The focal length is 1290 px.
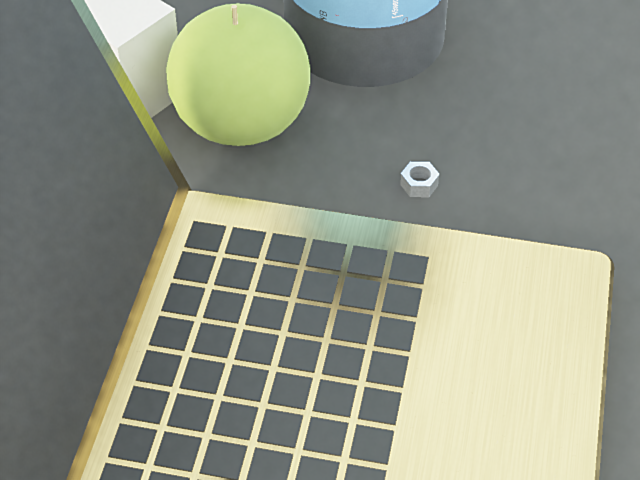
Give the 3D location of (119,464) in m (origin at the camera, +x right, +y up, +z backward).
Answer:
(-0.080, -0.090, -0.517)

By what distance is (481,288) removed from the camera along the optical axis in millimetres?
577

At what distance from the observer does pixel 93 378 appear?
526 mm

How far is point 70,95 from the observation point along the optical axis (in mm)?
526

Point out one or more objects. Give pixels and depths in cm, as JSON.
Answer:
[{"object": "nut", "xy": [419, 172], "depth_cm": 63.6}]

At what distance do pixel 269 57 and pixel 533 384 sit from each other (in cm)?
19.7

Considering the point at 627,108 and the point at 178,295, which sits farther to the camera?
the point at 627,108

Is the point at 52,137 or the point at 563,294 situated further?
the point at 563,294

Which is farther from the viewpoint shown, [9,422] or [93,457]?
[93,457]

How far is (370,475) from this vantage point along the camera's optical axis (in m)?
0.513

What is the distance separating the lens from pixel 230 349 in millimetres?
555

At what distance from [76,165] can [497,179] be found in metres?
0.218

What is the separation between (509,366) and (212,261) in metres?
0.142

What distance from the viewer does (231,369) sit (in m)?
0.547

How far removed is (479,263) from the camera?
0.586 metres

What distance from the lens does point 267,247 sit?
23.34 inches

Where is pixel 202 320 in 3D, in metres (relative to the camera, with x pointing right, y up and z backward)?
(-0.051, -0.035, -0.565)
